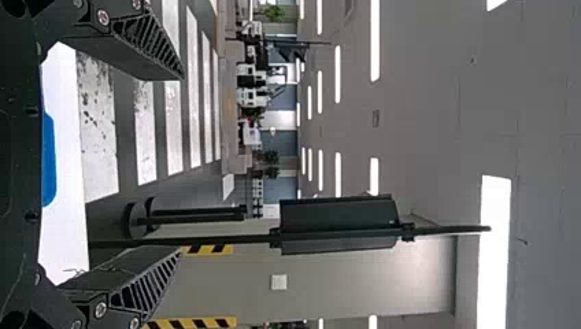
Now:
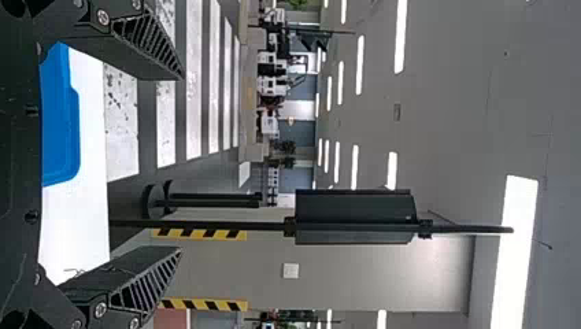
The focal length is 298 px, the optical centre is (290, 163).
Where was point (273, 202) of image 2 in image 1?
[259, 213]
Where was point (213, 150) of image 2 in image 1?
[195, 164]
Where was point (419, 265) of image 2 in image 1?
[405, 268]
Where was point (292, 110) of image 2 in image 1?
[273, 120]
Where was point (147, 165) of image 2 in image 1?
[127, 183]
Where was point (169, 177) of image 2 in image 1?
[150, 194]
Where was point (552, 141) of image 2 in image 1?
[520, 141]
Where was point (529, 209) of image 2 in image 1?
[504, 206]
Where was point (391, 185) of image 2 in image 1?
[374, 191]
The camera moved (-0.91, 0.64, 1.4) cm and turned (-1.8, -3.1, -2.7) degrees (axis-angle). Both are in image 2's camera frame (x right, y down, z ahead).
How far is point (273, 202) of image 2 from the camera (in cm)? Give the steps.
In image 1: (259, 213)
Lens distortion: small
Corrected for the turn = (259, 213) rotated by (1.8, 3.1, 2.7) degrees = (273, 202)
Disparity in x = 273 − 273 = 0 px, too small to triangulate
Depth by eye ≈ 1103.7 cm
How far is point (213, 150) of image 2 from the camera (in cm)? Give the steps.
In image 1: (195, 164)
Lens distortion: small
Corrected for the turn = (195, 164) rotated by (1.8, 3.1, 2.7) degrees = (213, 151)
Disparity in y = 151 − 150 = 1 px, too small to triangulate
Depth by eye ≈ 445.0 cm
